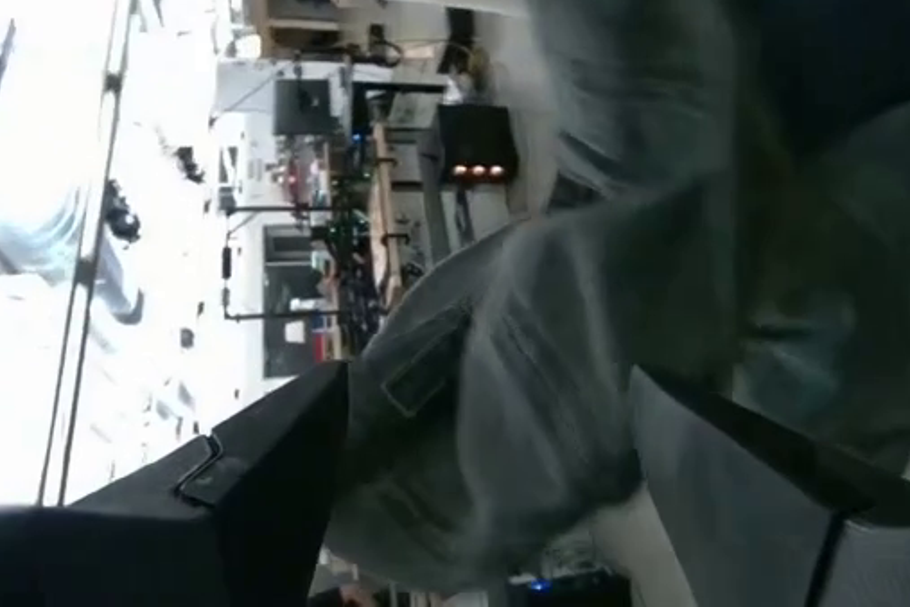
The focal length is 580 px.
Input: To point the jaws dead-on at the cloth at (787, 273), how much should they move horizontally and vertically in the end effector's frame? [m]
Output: 0.16 to the right, then 0.04 down
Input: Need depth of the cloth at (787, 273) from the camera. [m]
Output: 0.29
